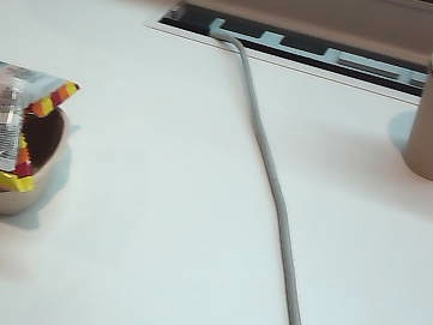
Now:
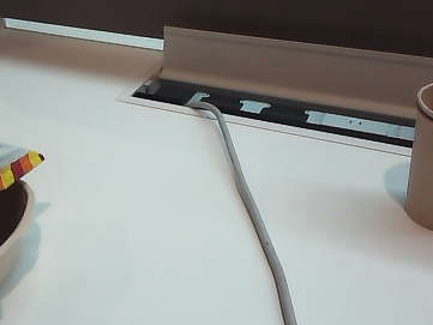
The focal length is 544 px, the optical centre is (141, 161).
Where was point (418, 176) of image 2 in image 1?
[420, 131]
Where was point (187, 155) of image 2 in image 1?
[208, 88]
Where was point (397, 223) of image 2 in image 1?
[394, 170]
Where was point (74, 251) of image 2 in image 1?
[102, 173]
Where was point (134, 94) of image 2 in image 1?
[162, 19]
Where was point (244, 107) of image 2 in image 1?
[263, 39]
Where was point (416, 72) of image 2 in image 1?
out of view
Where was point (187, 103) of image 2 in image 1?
[212, 33]
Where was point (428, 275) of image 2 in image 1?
[414, 219]
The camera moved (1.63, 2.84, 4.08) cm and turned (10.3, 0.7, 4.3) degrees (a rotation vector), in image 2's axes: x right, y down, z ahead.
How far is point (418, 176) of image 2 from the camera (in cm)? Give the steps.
Same point in image 1: (420, 131)
Lens distortion: small
With the camera's turn undone = (420, 131) rotated by (-10.3, -0.7, -4.3) degrees = (413, 208)
Parallax in y = 208 - 176 = 32 px
Pixels from centre = 208 - 161 = 47 px
Depth = (focal length · move down - pixels from centre · move ahead) / parallax = (544 · 2.84 - 47 · 4.08) / 32 = (1544.96 - 191.76) / 32 = 1353.2 / 32 = 42.3 cm
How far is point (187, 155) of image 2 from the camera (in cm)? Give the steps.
Same point in image 1: (208, 88)
Lens distortion: small
With the camera's turn undone = (208, 88) rotated by (-10.3, -0.7, -4.3) degrees = (199, 182)
Parallax in y = 182 - 155 = 27 px
Pixels from centre = 182 - 161 = 21 px
Depth = (focal length · move down - pixels from centre · move ahead) / parallax = (544 · 2.84 - 21 · 4.08) / 27 = (1544.96 - 85.68) / 27 = 1459.28 / 27 = 54.0 cm
